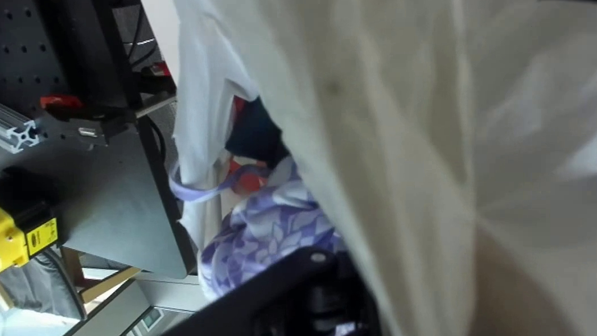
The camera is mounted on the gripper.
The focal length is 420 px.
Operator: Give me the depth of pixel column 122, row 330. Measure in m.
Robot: 1.791 m
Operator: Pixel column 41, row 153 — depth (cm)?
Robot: 42.2 cm
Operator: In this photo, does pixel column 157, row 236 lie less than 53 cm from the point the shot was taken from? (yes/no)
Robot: Yes
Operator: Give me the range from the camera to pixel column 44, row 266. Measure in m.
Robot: 1.490 m
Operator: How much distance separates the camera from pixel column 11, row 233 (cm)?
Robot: 43.5 cm
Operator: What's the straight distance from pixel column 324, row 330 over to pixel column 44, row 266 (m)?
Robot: 1.669 m
